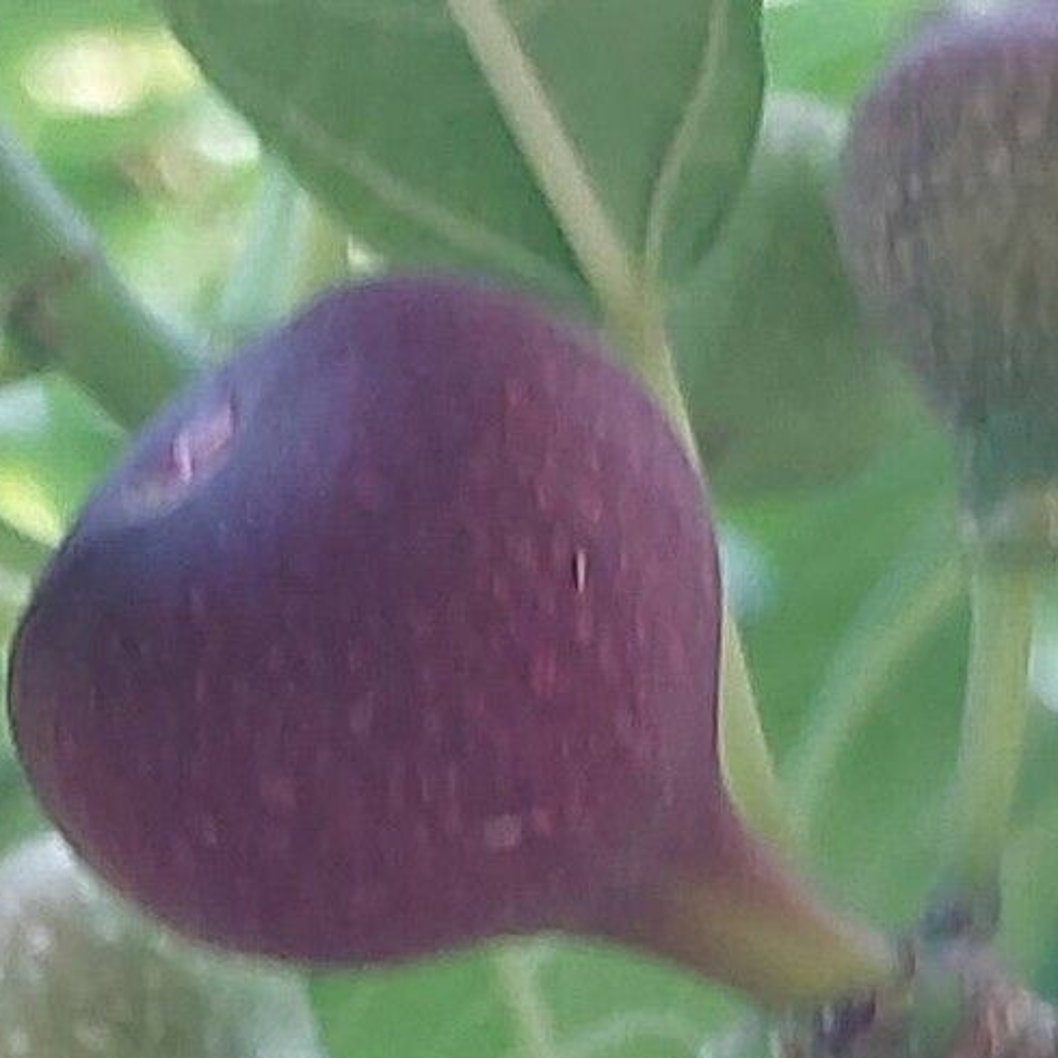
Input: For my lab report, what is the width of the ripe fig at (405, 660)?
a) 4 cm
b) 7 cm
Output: a
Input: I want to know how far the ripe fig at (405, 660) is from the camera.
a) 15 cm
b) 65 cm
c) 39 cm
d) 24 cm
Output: d
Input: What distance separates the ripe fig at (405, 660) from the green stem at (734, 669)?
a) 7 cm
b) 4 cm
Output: b
